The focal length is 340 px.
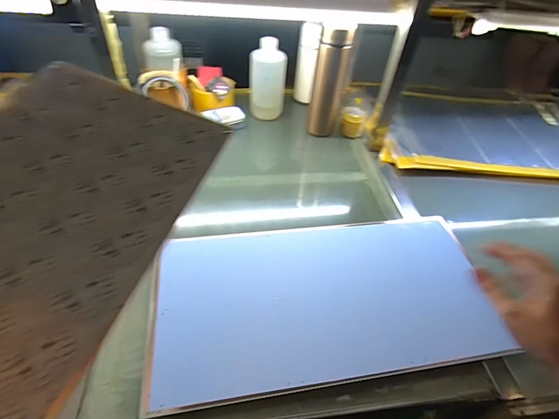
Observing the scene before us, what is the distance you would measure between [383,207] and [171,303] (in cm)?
41.0

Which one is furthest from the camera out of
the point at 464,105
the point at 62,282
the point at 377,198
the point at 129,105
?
the point at 464,105

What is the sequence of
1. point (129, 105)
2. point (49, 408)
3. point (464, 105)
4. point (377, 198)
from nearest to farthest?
point (49, 408) < point (129, 105) < point (377, 198) < point (464, 105)

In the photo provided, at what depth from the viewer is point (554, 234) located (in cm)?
114.3

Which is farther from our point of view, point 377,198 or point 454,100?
point 454,100

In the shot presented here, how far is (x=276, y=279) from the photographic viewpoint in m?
0.49

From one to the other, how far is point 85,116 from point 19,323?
234 millimetres

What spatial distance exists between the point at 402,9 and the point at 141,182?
20.88 inches

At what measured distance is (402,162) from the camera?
708 mm

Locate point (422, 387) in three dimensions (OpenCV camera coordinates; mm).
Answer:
(171, 213, 403)

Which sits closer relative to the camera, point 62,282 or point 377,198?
point 62,282

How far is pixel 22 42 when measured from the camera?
4.269 ft

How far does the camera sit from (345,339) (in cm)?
44.5

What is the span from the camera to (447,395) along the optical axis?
40.2 cm

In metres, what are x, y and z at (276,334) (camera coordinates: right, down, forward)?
(-0.003, 0.163, 0.440)

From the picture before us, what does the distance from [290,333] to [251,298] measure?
0.07 meters

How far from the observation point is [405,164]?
708 millimetres

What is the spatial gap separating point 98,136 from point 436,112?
32.17 inches

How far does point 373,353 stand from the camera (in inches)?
16.91

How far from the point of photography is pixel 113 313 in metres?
0.28

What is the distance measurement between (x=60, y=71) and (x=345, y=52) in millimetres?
488

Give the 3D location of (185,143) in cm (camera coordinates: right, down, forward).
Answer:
(-11.0, -7.7, 39.3)

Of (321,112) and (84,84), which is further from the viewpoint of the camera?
(321,112)
